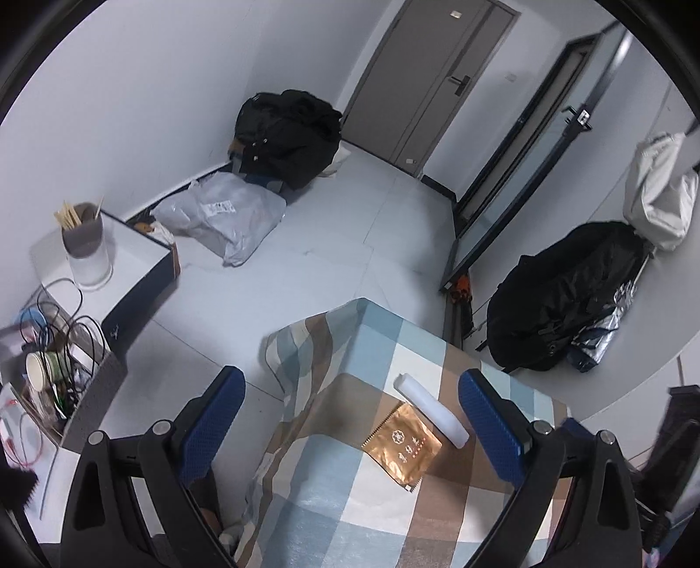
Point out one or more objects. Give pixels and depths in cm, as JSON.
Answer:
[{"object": "table", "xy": [333, 494], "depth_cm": 15.7}, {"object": "gold foil wrapper", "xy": [401, 442], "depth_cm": 20.2}, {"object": "grey parcel bag", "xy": [223, 219], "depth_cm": 69.3}, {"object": "white foam roll", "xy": [431, 410], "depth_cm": 22.8}, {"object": "black bag", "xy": [289, 136], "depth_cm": 77.5}]

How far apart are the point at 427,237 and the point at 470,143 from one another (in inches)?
45.16

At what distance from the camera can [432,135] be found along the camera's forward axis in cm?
185.1

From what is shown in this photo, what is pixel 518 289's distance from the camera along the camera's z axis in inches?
22.37

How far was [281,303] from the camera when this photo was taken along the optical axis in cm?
75.9

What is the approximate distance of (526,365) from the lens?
1.657ft

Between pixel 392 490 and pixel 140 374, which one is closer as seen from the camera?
pixel 392 490

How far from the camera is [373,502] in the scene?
0.16m

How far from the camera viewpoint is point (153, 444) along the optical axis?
5.3 centimetres

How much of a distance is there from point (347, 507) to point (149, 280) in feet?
1.68

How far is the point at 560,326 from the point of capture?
427mm

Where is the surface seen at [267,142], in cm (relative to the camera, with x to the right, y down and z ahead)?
(-26.7, -50.6, 74.3)

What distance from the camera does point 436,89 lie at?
5.168 feet

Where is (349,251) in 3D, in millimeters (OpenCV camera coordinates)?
(0, -181, 1046)

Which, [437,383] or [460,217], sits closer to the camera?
[437,383]

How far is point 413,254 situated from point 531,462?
48.66 inches

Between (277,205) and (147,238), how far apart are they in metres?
0.52

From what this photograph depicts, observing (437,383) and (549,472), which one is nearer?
(549,472)
